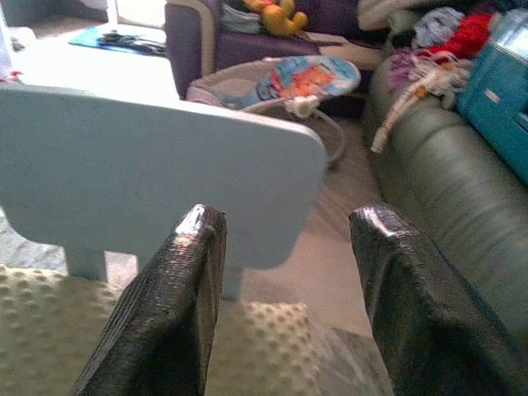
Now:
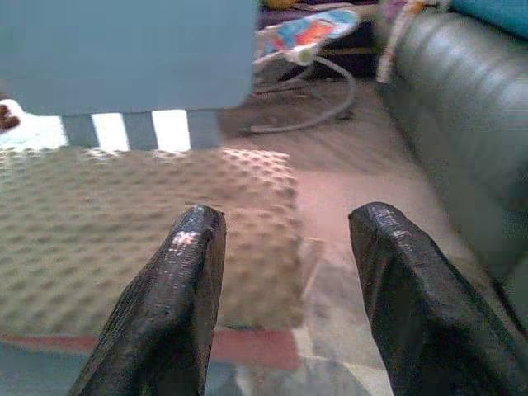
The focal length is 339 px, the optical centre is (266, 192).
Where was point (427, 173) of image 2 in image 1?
hidden
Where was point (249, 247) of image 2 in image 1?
out of view
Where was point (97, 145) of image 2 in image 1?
[101, 276]
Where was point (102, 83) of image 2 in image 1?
[120, 228]
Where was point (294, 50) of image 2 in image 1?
[294, 101]
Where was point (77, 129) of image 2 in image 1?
[81, 260]
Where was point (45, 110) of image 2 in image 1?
[46, 240]
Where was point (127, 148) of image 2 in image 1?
hidden
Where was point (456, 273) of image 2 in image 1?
on the gripper
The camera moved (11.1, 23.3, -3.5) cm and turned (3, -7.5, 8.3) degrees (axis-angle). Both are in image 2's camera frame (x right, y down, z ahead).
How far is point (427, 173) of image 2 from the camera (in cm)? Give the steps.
Same point in image 1: hidden, so can't triangulate
Depth ~ 94.5 cm
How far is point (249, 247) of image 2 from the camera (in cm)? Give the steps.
Same point in image 1: out of view, so can't triangulate
Depth ~ 30.9 cm
